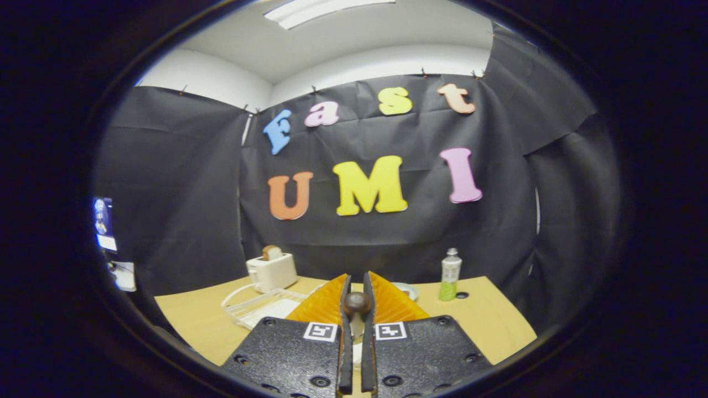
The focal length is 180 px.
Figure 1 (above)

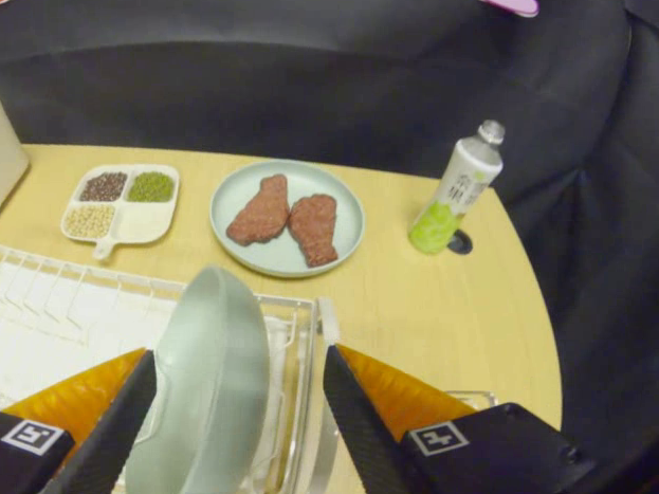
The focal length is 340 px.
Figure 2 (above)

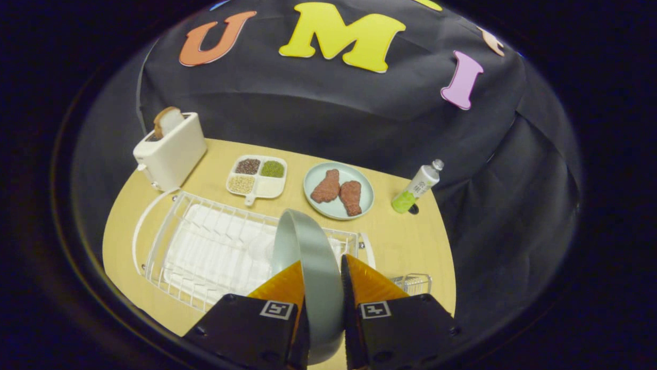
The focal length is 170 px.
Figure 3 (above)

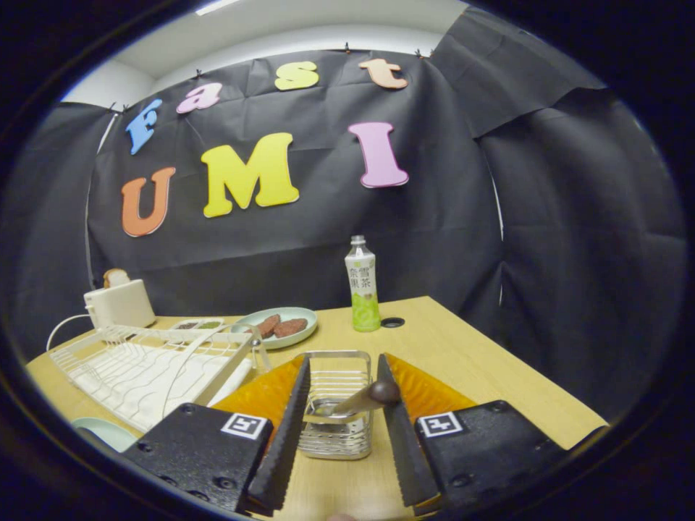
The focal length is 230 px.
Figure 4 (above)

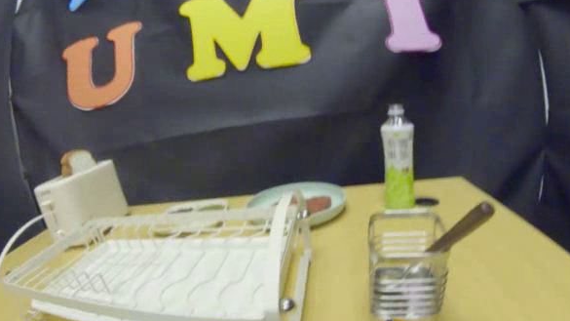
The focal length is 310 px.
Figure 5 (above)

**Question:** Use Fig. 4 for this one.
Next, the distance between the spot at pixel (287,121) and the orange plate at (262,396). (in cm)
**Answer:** I get 90.7 centimetres.

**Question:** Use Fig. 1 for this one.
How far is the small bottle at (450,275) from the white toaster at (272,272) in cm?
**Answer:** roughly 64.2 centimetres

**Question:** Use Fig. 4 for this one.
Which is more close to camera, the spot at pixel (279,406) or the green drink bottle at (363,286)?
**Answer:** Looks like the spot at pixel (279,406).

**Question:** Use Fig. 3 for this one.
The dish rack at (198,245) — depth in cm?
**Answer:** Its depth is about 27.4 centimetres.

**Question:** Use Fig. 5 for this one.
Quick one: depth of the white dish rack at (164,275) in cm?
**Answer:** Estimated at 39.6 centimetres.

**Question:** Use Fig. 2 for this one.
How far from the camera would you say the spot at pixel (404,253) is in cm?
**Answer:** Depth: 47.4 centimetres.

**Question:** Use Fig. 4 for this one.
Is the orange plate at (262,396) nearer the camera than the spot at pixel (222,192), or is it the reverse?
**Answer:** Looks like the orange plate at (262,396).

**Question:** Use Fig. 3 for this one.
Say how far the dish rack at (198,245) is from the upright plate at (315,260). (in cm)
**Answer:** Just about 34.5 centimetres.

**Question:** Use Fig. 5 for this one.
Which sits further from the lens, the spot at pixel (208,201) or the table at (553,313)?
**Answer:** It would be the spot at pixel (208,201).

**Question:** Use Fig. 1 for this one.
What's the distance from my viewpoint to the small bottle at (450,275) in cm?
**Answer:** Estimated at 45.4 centimetres.

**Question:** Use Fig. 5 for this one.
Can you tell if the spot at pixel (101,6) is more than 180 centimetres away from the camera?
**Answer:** No.

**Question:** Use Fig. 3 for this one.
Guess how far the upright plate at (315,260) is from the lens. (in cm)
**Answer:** 10.1 centimetres or so.

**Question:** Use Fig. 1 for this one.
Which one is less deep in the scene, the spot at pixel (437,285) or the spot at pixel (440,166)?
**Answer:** The spot at pixel (437,285) is closest.

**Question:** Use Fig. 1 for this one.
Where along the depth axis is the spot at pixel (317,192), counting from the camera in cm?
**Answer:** Estimated at 94.8 centimetres.

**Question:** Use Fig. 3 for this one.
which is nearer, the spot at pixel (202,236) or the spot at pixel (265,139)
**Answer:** Pretty sure it's the spot at pixel (202,236).

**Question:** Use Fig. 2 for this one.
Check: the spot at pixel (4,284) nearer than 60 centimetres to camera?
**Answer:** Yes.

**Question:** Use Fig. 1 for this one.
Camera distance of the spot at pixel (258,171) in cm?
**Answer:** The depth is 107.6 centimetres.

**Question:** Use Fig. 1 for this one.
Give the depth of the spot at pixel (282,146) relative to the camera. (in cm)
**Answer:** About 104.2 centimetres from the camera.

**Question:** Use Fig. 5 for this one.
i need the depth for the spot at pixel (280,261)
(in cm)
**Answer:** Depth: 23.4 centimetres.

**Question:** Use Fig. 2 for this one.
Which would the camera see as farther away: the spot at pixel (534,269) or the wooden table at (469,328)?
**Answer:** That would be the spot at pixel (534,269).

